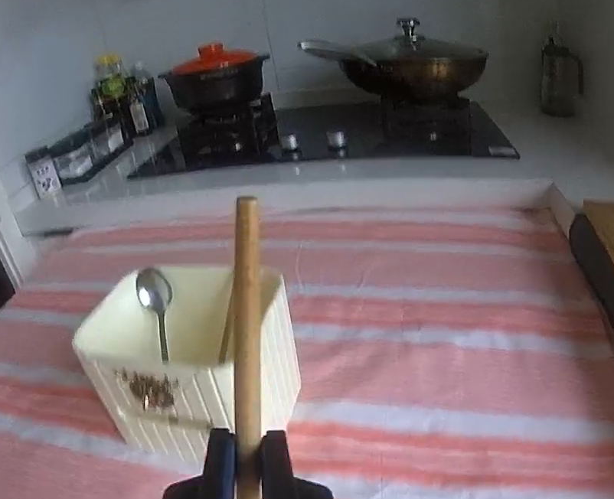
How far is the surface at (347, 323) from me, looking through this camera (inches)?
20.6 in.
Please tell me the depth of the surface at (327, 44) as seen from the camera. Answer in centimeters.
70.5 cm.
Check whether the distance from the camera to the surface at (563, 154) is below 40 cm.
Nope.
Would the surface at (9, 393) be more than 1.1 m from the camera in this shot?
Nope.
